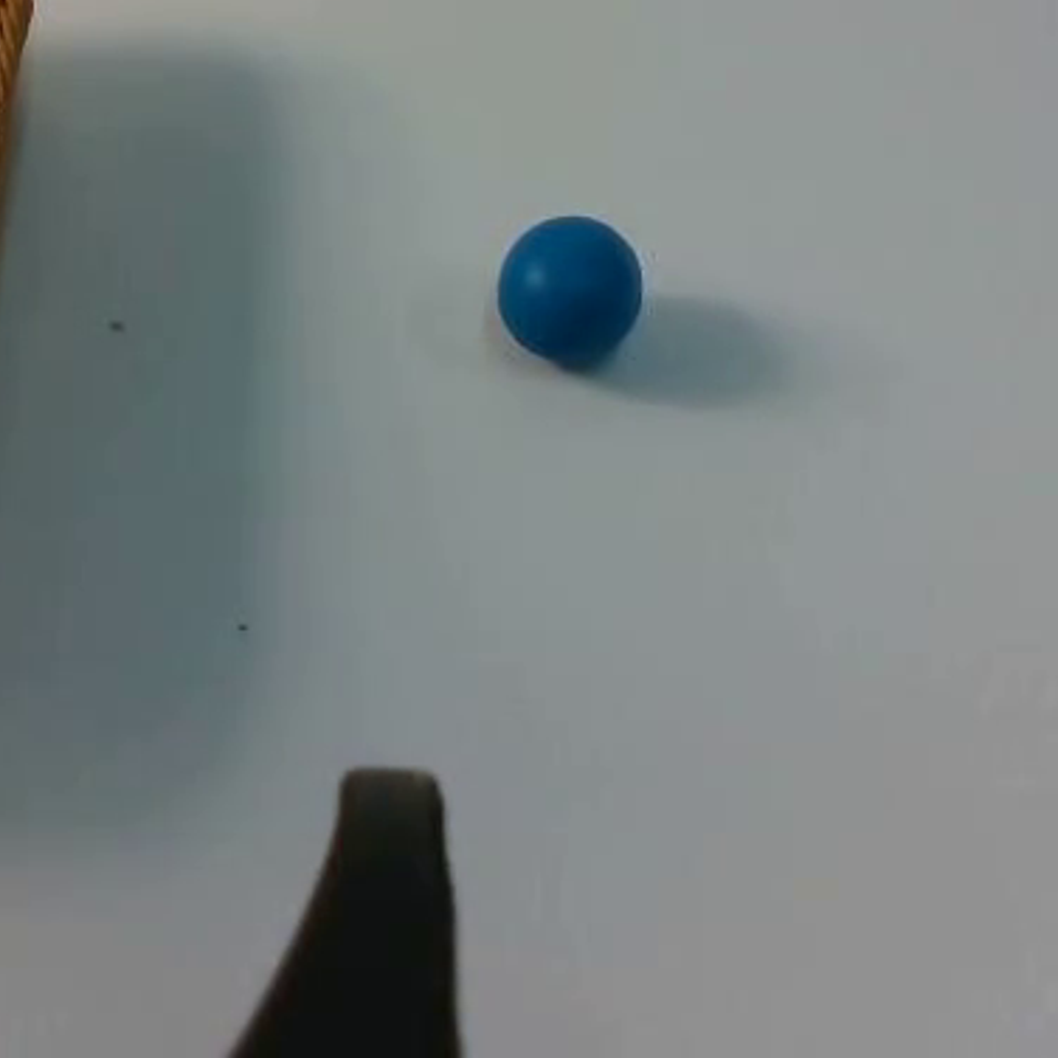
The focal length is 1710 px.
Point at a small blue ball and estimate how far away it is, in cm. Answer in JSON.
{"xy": [572, 285], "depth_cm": 49.5}
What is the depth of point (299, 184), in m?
0.58
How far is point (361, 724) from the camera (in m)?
0.44
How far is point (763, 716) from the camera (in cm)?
44.4
